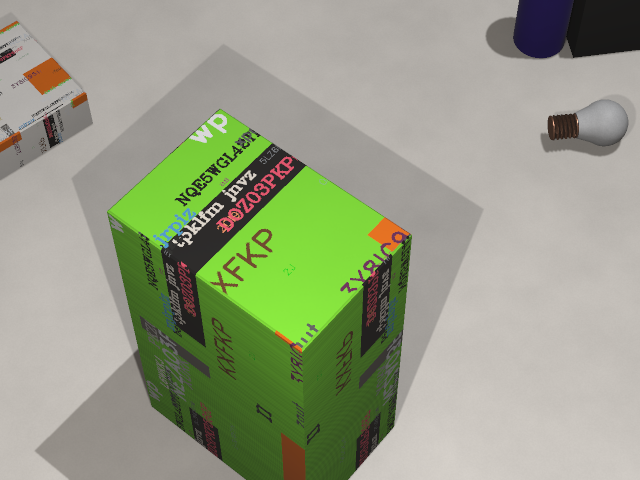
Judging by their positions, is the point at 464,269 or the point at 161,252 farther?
the point at 464,269

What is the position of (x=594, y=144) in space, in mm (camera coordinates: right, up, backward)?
(150, 52, -760)

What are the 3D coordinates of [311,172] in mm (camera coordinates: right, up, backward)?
(-3, 26, -543)

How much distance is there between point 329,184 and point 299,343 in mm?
71

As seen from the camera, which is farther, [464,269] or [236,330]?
[464,269]

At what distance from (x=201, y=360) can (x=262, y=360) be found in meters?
0.054

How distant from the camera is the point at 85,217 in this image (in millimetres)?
734

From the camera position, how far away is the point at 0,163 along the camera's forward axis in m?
0.737

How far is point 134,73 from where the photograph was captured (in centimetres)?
78.9

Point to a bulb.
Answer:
(591,124)

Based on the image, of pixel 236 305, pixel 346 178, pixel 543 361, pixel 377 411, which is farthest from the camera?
pixel 346 178

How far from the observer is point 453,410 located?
2.200 feet

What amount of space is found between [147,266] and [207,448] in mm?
143

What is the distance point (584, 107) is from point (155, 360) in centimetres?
29.8

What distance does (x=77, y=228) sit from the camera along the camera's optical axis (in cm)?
73.0

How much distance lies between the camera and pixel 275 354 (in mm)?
518

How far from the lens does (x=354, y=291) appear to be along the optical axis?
1.682 ft

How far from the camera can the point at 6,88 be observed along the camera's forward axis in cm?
74.7
